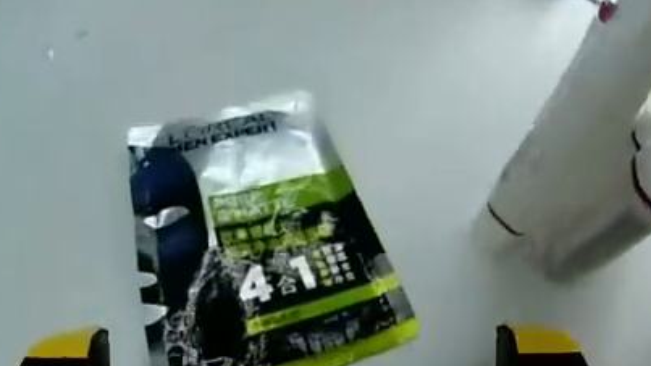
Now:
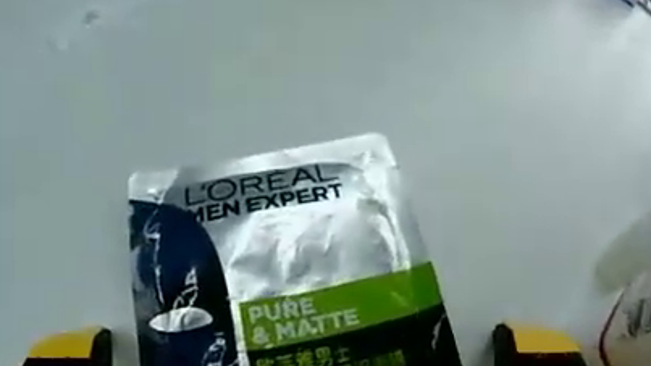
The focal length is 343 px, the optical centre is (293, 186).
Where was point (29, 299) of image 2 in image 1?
[46, 227]
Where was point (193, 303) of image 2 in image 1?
[175, 204]
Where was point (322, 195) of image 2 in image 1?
[263, 129]
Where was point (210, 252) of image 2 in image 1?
[187, 170]
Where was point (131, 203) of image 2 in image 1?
[129, 148]
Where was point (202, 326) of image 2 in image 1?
[183, 217]
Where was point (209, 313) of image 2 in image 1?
[186, 208]
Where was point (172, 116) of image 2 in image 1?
[156, 93]
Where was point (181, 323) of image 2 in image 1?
[168, 218]
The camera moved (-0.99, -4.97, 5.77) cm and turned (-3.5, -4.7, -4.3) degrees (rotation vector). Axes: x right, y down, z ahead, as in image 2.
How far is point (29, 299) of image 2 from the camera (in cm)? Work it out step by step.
In image 1: (46, 227)
Lens distortion: too large to triangulate
Depth by eye ≈ 11.9 cm
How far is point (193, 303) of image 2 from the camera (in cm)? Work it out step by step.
In image 1: (175, 204)
Lens distortion: too large to triangulate
Depth by eye ≈ 11.9 cm
